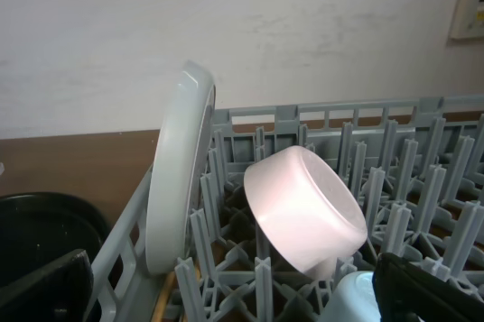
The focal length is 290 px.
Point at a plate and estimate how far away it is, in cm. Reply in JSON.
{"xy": [179, 169], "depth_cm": 20.0}
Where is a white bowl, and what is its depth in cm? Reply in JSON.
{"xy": [304, 209], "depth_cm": 21.2}
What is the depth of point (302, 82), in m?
0.588
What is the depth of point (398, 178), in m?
0.352
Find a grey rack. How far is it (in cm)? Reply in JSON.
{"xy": [412, 133], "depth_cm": 40.4}
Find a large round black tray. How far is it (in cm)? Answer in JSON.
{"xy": [4, 233], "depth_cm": 39.0}
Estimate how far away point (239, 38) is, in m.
0.555
